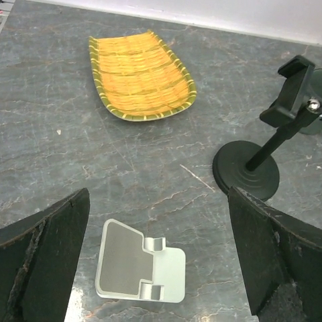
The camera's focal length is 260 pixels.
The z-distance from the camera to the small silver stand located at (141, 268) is eleven inches.
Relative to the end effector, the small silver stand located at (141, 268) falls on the left.
